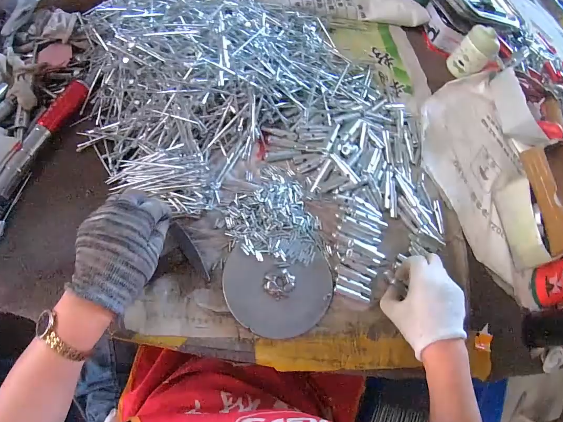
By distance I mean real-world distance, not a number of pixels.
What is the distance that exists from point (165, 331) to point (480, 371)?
0.458 metres

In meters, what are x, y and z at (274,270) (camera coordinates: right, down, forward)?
(-0.007, 0.067, 0.362)

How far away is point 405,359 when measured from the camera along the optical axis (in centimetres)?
36.4

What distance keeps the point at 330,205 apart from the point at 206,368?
0.276 meters

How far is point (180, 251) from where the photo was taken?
34.9cm

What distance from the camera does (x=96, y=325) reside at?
243 millimetres

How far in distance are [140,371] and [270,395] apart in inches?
7.48

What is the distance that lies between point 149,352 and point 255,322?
0.657 ft

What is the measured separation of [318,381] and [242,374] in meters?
0.129

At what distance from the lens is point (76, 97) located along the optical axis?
1.223 feet

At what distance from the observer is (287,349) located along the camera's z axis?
341mm

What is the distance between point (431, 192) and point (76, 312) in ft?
1.640

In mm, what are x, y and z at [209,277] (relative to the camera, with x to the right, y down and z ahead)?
(-80, 74, 349)

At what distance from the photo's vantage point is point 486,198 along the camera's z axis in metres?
0.487

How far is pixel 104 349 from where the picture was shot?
1.289 feet

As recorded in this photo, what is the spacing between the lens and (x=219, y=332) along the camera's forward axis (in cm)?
33.2

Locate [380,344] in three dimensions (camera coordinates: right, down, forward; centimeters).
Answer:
(12.9, 16.2, 36.9)

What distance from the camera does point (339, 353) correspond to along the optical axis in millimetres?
354
